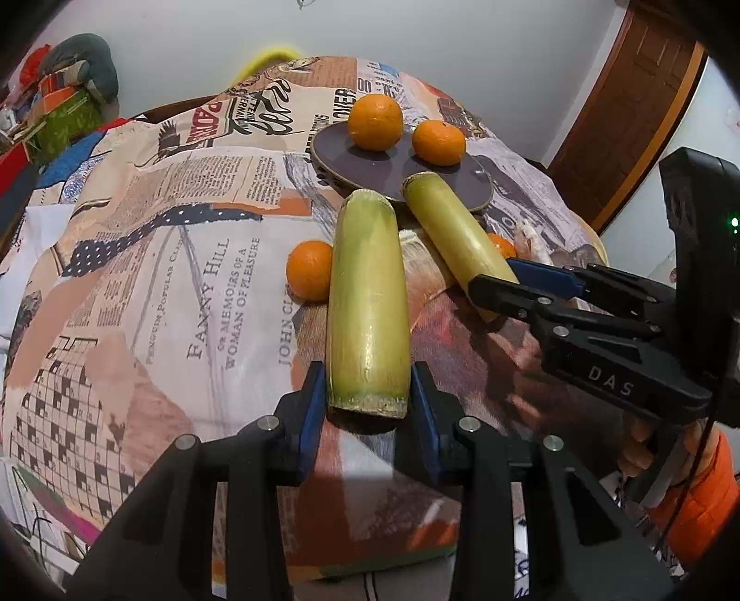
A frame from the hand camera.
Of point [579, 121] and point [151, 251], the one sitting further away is point [579, 121].
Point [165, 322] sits 13 cm from the camera.
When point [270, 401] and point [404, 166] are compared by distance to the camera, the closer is point [270, 401].
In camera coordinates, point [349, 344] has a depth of 10 cm.
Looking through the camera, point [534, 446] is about 6 cm away.
